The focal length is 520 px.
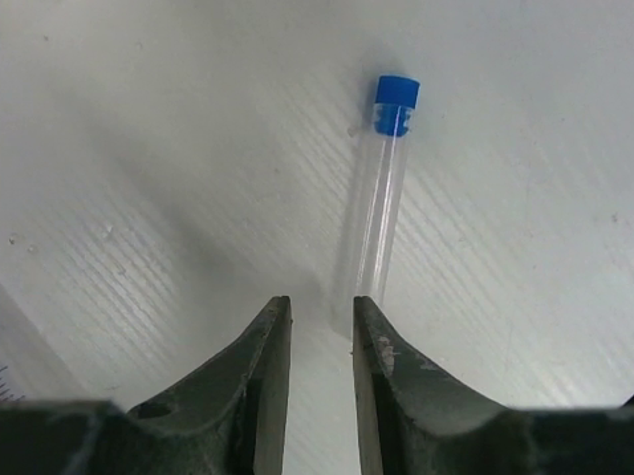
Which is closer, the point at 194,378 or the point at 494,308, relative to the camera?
the point at 194,378

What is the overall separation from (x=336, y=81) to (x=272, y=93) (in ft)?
0.07

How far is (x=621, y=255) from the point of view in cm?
18.9

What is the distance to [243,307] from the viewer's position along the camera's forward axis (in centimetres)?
16.6

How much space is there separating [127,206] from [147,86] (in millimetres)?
36

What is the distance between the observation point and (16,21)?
14.4 centimetres

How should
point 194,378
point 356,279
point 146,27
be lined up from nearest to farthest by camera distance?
point 194,378, point 146,27, point 356,279

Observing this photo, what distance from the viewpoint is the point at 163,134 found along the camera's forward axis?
0.507 feet

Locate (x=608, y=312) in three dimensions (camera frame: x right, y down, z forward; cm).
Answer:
(11.0, 2.8, 19.1)

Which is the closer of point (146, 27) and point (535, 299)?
point (146, 27)

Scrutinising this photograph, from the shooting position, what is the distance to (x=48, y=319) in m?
0.16

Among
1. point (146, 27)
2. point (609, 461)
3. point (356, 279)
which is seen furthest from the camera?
point (356, 279)

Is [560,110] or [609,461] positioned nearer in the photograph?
[609,461]

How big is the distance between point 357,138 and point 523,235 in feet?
0.23

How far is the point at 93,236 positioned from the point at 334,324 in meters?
0.08

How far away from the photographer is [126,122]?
0.15 m

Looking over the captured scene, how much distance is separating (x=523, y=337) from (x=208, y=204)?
0.396 ft

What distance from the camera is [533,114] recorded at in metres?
0.17

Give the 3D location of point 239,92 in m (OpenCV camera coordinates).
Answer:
(-0.023, -0.044, 0.157)

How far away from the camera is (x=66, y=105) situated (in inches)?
5.85

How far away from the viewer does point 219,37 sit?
154mm

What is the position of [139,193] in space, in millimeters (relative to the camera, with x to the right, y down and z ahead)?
(-53, -13, 156)

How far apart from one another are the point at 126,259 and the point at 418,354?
0.322ft
